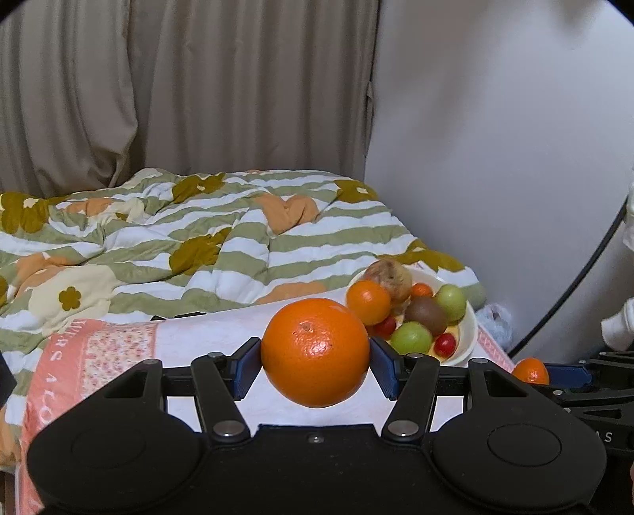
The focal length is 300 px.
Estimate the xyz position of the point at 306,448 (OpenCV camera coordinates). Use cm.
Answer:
(-0.2, 3.7, 5.7)

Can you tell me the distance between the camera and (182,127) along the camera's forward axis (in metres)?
1.139

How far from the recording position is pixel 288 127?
1.312m

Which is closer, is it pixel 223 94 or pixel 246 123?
pixel 223 94

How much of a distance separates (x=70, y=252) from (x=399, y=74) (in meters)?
1.394

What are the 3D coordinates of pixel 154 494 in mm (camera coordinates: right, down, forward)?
(-29, 39, 36)

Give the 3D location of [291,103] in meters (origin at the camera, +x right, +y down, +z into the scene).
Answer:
(-0.118, -0.813, 1.224)

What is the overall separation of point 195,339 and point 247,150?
1194mm

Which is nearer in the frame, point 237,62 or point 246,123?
point 237,62

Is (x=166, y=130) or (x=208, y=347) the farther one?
(x=166, y=130)

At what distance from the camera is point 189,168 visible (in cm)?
129.4

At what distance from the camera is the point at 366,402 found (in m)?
0.316

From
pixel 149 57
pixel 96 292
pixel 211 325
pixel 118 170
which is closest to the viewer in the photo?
pixel 211 325

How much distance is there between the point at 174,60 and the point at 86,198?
674 millimetres

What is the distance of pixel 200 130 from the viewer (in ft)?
3.874

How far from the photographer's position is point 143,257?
0.719 meters

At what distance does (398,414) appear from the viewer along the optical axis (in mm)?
70

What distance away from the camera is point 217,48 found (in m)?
0.939

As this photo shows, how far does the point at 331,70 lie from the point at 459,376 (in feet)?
4.857

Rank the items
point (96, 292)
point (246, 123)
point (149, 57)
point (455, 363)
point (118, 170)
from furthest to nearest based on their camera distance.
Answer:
1. point (246, 123)
2. point (118, 170)
3. point (149, 57)
4. point (96, 292)
5. point (455, 363)

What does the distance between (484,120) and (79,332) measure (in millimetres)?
1127

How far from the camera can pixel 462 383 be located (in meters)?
0.095

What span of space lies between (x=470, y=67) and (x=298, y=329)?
1039 millimetres
